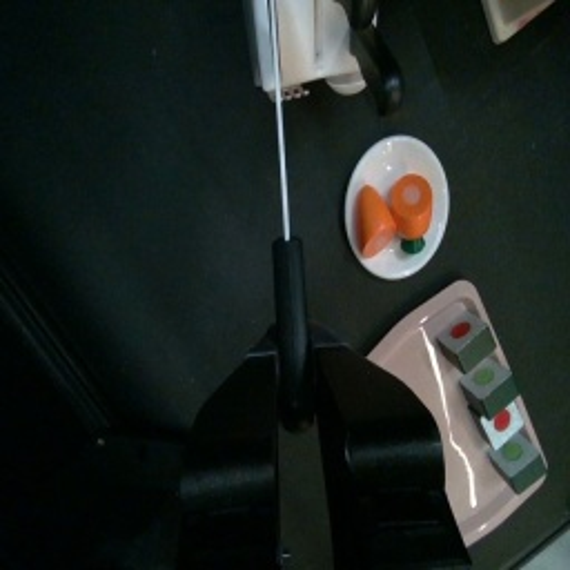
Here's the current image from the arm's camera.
Q: For my lab report, what is the width of the white plate seen at (390, 159)? Roughly is fine.
A: 10 centimeters
Q: Taking depth into account, what's the distance between the long pink tray seen at (479, 499) and the white plate seen at (390, 159)? Roughly is fine.
A: 30 centimeters
Q: Give the depth of the long pink tray relative to the camera. Roughly is fine.
A: 38 centimeters
